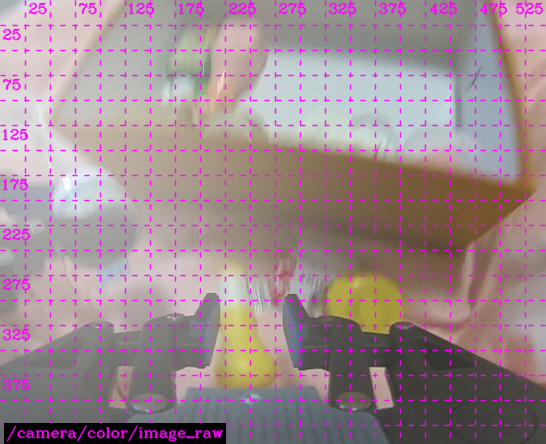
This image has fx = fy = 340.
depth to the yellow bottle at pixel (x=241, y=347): 12.9 cm
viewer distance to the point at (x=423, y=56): 29.9 cm
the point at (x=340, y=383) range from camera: 6.4 cm
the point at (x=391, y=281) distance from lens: 22.9 cm
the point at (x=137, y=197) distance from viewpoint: 29.1 cm
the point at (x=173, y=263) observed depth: 26.4 cm
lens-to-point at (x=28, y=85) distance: 29.0 cm
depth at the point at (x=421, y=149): 26.7 cm
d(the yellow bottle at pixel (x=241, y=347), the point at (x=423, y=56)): 32.0 cm
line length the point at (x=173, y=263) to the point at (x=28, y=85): 26.4 cm
